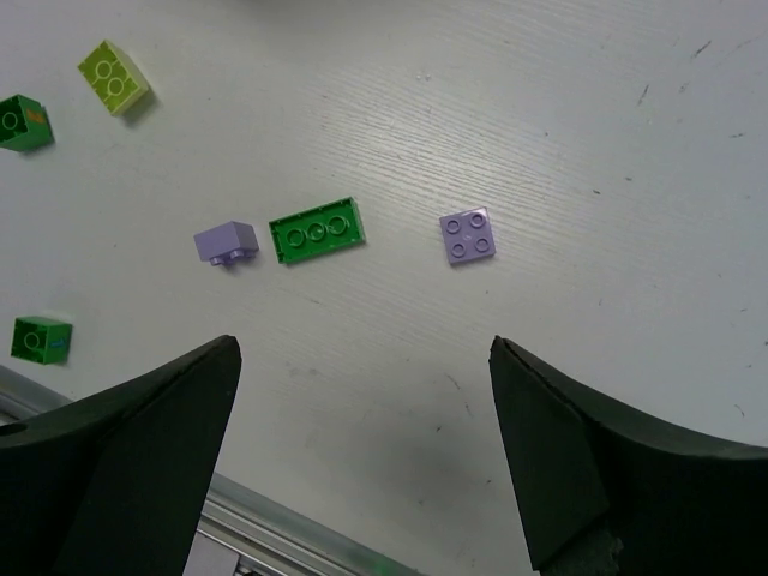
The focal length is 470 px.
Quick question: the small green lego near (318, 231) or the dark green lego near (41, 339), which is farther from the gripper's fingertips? the dark green lego
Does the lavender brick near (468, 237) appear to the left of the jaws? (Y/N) N
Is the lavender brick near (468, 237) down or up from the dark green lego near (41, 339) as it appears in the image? up
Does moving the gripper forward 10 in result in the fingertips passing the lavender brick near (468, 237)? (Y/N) Y
